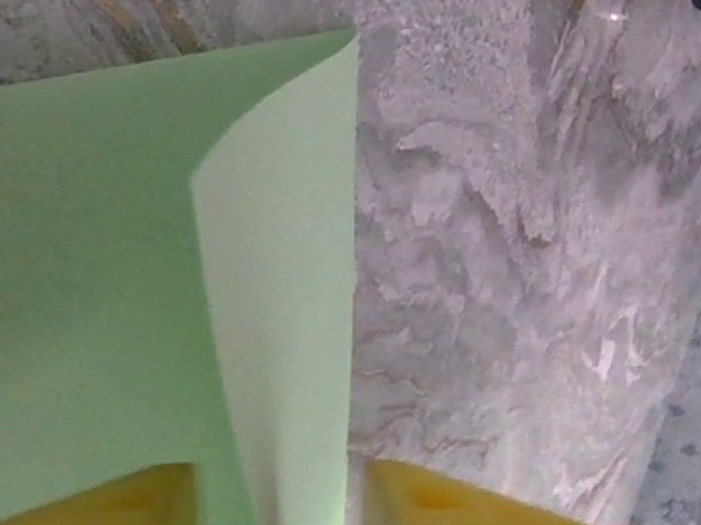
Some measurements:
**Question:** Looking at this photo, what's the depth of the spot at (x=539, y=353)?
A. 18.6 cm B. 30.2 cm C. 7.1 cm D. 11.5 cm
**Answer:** B. 30.2 cm

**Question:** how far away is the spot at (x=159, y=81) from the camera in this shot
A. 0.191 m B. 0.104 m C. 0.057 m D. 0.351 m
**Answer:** B. 0.104 m

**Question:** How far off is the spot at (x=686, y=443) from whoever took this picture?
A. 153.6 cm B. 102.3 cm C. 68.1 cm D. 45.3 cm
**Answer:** C. 68.1 cm

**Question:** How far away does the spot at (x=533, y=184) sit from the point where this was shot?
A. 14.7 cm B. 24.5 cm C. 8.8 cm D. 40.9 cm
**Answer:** B. 24.5 cm

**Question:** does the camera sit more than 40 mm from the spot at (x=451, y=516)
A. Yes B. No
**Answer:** A. Yes

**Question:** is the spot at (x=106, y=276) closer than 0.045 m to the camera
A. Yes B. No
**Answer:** B. No

